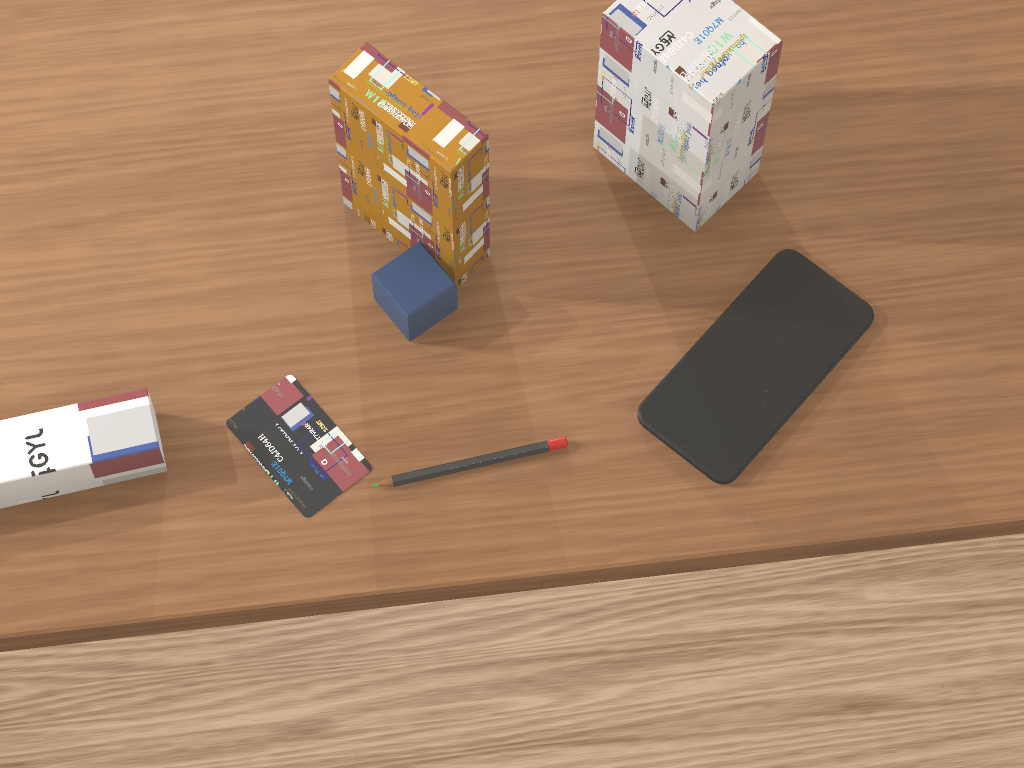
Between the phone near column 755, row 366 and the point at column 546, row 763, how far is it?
80 centimetres
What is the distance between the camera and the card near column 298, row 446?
161 centimetres
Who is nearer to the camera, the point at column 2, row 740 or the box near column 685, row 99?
the box near column 685, row 99
